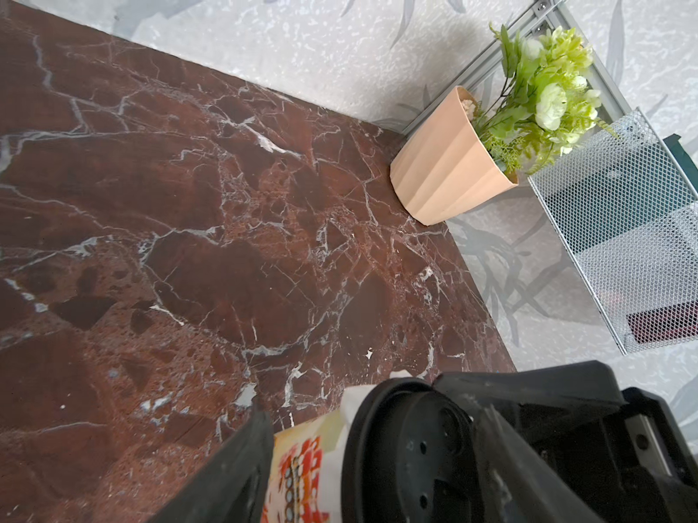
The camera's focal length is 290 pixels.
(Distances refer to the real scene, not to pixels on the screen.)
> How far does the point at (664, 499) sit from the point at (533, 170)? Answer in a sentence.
The distance from the point at (533, 170) to the point at (664, 499) is 0.547 meters.
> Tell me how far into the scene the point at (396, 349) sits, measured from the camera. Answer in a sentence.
In this image, the depth of the point at (396, 349) is roughly 0.411 meters.
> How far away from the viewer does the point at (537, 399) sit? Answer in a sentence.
Measured from the camera, the point at (537, 399) is 0.126 meters away.
